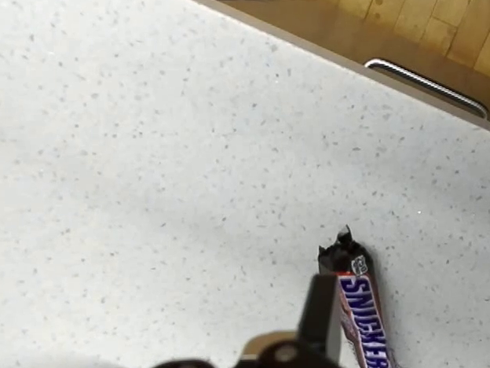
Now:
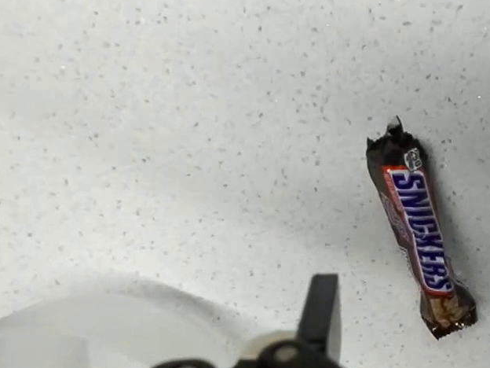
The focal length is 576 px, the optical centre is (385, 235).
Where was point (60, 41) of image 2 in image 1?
[41, 148]
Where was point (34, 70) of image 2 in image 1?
[13, 171]
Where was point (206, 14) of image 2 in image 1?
[178, 132]
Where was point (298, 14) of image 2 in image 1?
[260, 136]
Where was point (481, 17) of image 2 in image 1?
[420, 147]
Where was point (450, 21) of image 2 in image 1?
[393, 149]
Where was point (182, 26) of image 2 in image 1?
[155, 141]
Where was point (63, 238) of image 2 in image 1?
[28, 322]
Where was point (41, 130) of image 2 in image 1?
[14, 224]
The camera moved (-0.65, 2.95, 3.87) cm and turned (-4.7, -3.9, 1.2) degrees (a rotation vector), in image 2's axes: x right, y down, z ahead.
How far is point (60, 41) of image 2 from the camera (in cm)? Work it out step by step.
In image 1: (41, 148)
Lens distortion: small
With the camera's turn undone = (41, 148) rotated by (4.7, 3.9, -1.2) degrees = (85, 110)
Shift in y = 110 - 41 = 69 px
Pixels from centre = 110 - 235 = -125 px
Depth = (focal length * move down - pixels from centre * move ahead) / shift = (576 * 2.95 - (-125) * 3.87) / 69 = (1699.2 - (-483.75)) / 69 = 2182.95 / 69 = 31.6 cm
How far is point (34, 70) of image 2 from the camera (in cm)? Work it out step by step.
In image 1: (13, 171)
Lens distortion: small
With the camera's turn undone = (13, 171) rotated by (4.7, 3.9, -1.2) degrees = (61, 133)
Shift in y = 133 - 70 = 63 px
Pixels from centre = 133 - 235 = -102 px
Depth = (focal length * move down - pixels from centre * move ahead) / shift = (576 * 2.95 - (-102) * 3.87) / 63 = (1699.2 - (-394.74)) / 63 = 2093.94 / 63 = 33.2 cm
